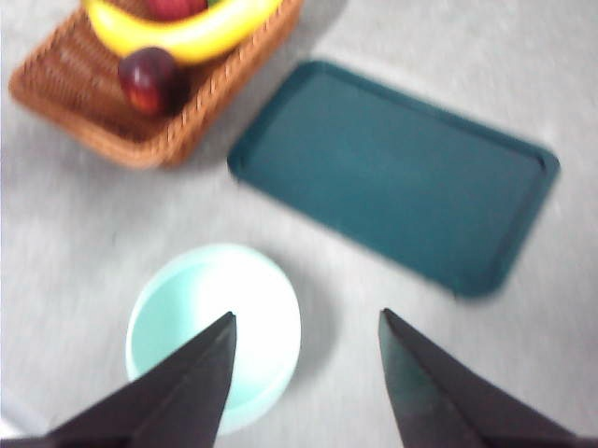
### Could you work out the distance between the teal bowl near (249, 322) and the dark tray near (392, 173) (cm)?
18.2

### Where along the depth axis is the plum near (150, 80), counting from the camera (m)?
0.374

